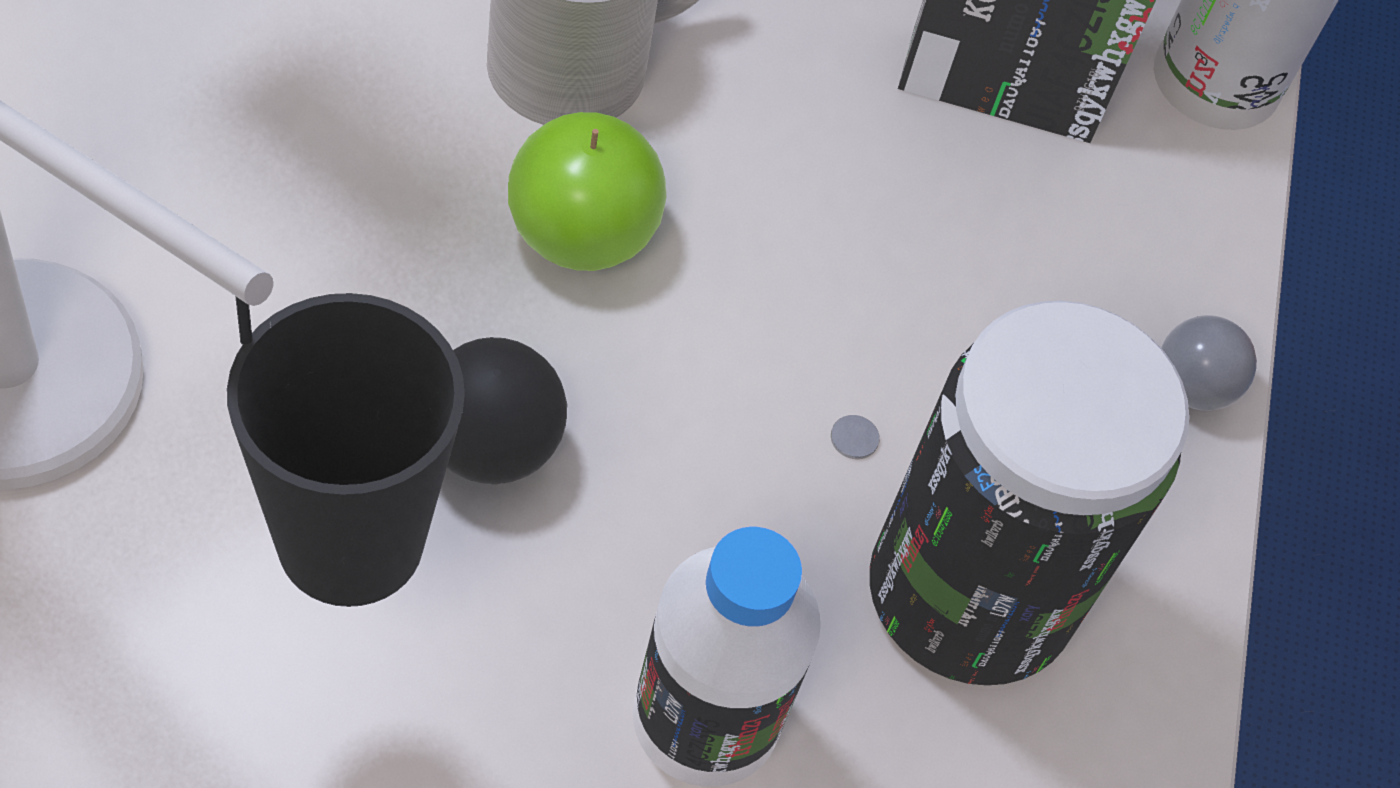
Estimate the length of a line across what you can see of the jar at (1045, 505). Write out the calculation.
Real size ≈ 8.1 cm
Endpoints: (925, 428), (1124, 557)
Apparent size = sqrt((1124 - 925)^2 + (557 - 428)^2) = 237 px
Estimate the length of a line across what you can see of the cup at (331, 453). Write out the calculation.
Real size ≈ 6.4 cm
Endpoints: (252, 481), (462, 408)
Apparent size = sqrt((462 - 252)^2 + (481 - 408)^2) = 222 px
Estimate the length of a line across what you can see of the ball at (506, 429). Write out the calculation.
Real size ≈ 5.4 cm
Endpoints: (504, 482), (512, 340)
Apparent size = sqrt((512 - 504)^2 + (482 - 340)^2) = 142 px
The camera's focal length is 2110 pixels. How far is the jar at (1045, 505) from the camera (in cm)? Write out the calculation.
Depth = focal length * real size / apparent size = 2110 * 8.1 / 237 = 72.1 cm
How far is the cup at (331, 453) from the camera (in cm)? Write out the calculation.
Depth = focal length * real size / apparent size = 2110 * 6.4 / 222 = 60.8 cm
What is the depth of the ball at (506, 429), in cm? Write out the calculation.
Depth = focal length * real size / apparent size = 2110 * 5.4 / 142 = 80.2 cm
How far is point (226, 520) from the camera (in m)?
0.807
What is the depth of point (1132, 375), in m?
0.710
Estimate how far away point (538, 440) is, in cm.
79.6
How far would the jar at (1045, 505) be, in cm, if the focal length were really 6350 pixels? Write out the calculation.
Depth = focal length * real size / apparent size = 6350 * 8.1 / 237 = 217.0 cm
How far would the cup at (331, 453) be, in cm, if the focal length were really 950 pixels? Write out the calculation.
Depth = focal length * real size / apparent size = 950 * 6.4 / 222 = 27.4 cm
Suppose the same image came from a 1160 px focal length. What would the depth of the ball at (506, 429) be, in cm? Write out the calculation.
Depth = focal length * real size / apparent size = 1160 * 5.4 / 142 = 44.1 cm
